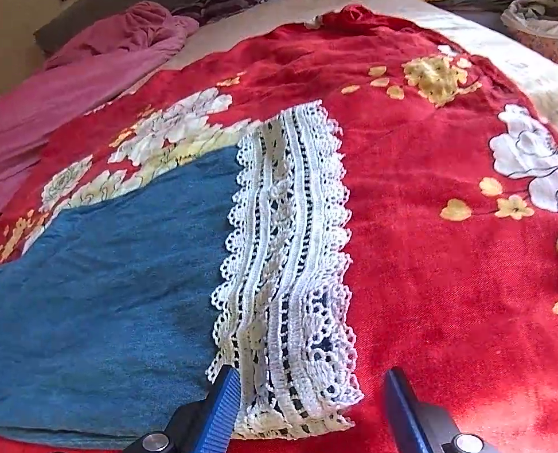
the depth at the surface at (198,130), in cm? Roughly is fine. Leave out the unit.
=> 38
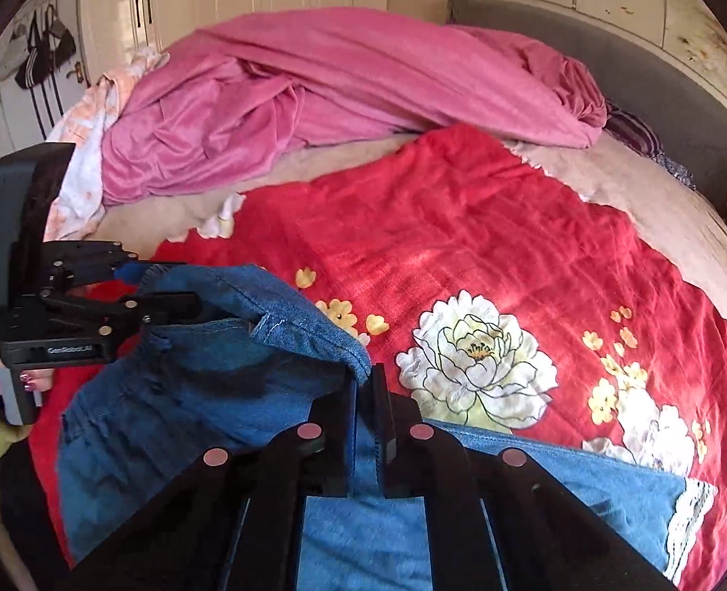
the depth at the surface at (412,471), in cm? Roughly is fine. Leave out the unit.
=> 7
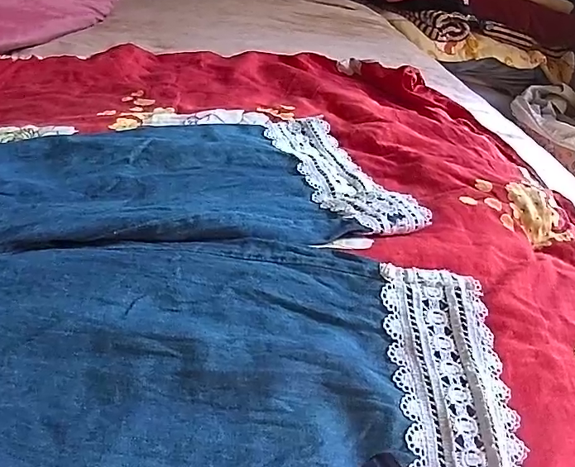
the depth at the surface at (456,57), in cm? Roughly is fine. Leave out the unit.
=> 164
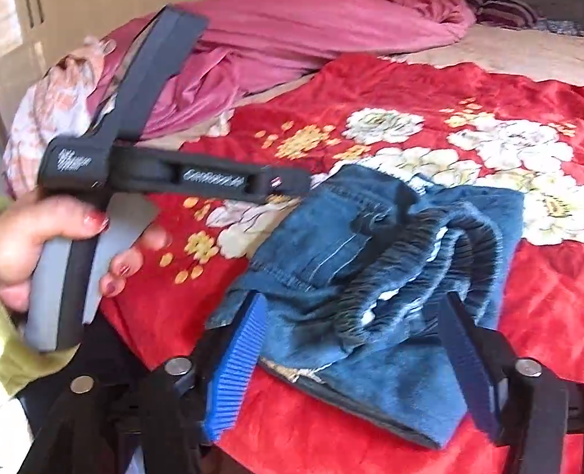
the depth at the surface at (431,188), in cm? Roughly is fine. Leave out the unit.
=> 30
